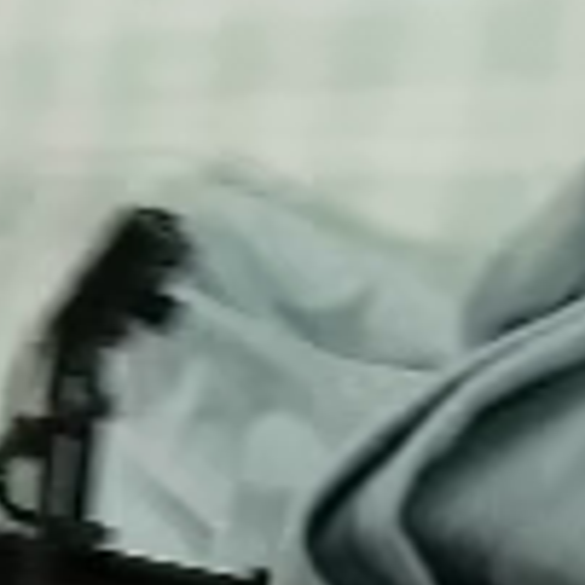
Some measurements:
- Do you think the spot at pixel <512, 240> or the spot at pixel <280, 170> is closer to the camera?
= spot at pixel <512, 240>
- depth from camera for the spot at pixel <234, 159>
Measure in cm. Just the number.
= 65.3
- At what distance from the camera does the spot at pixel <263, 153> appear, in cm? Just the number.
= 64.2
